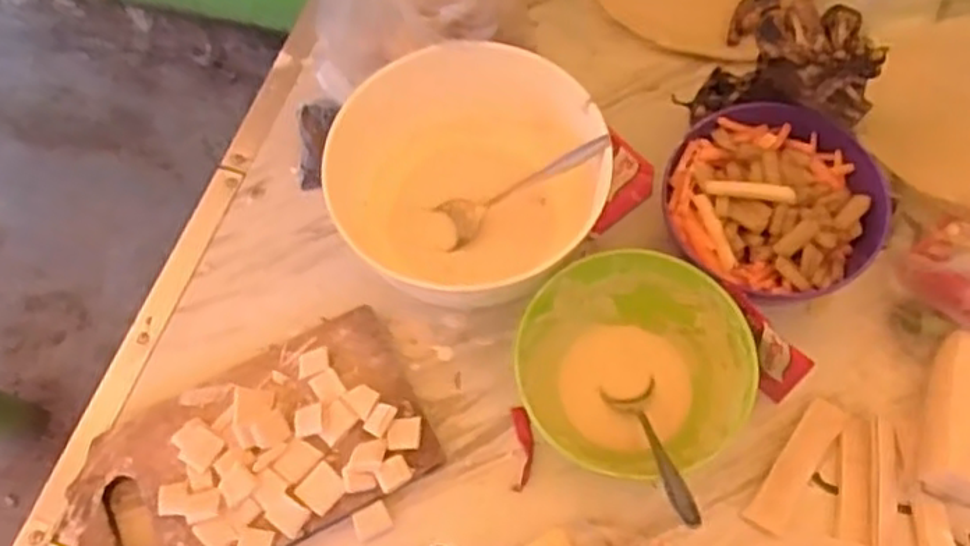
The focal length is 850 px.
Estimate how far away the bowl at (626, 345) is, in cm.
58.7
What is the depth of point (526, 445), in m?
0.60
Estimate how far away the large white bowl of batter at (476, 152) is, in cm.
63.0
